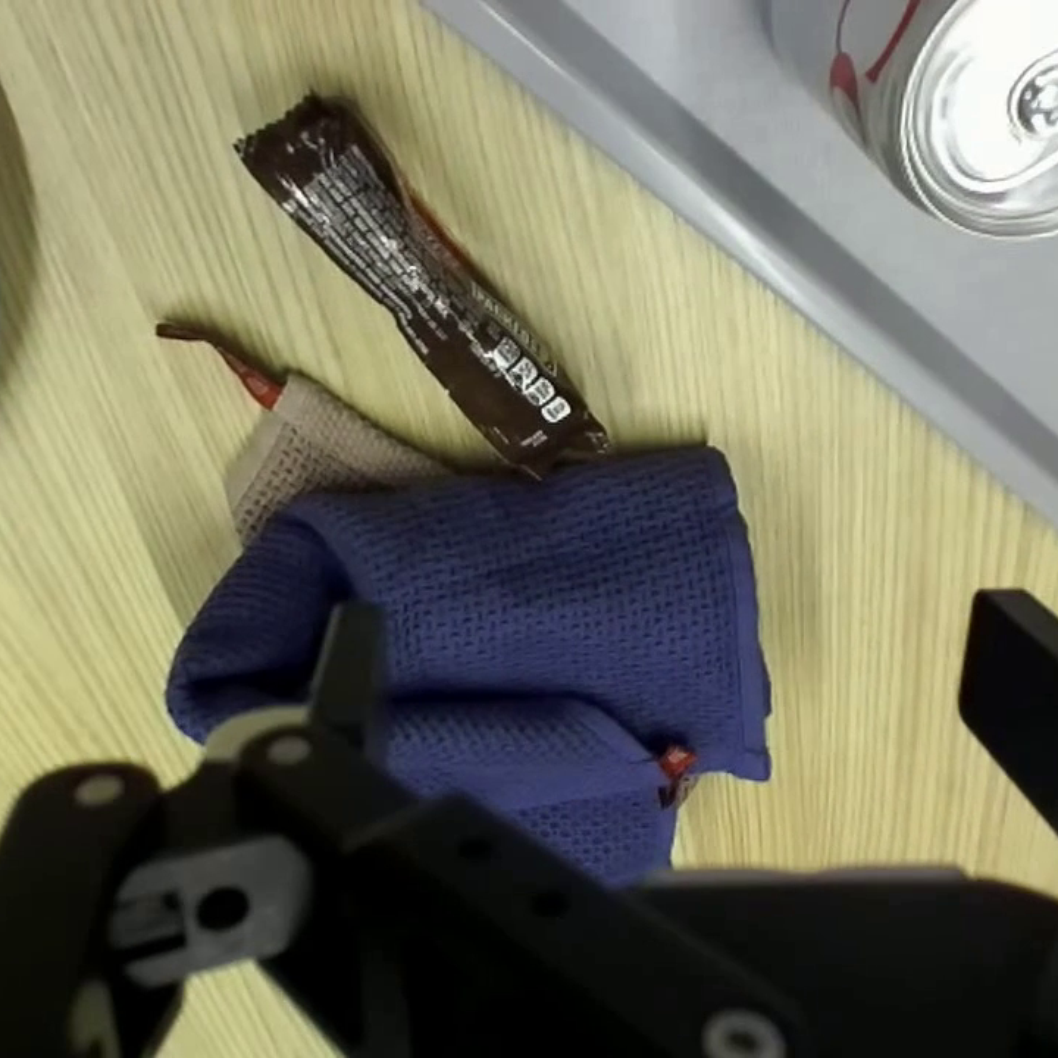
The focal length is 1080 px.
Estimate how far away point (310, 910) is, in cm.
11.7
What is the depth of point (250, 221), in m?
0.316
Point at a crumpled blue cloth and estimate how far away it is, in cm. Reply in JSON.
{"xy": [538, 588], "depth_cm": 33.7}
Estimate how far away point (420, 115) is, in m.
0.297
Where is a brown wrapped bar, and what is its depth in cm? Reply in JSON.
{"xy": [437, 293], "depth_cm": 29.6}
